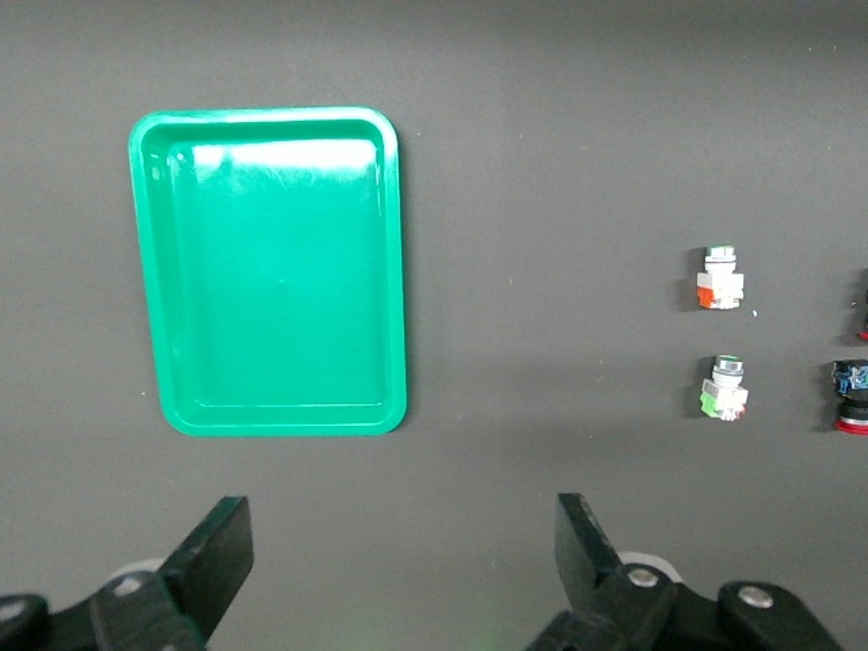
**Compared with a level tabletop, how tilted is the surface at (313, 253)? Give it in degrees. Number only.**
0

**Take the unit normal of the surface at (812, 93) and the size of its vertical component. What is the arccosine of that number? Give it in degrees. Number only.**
0

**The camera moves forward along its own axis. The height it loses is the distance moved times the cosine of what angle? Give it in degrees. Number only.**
11

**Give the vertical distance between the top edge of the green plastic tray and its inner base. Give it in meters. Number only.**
0.028

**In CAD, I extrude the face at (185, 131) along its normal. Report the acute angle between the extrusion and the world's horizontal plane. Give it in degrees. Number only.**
37

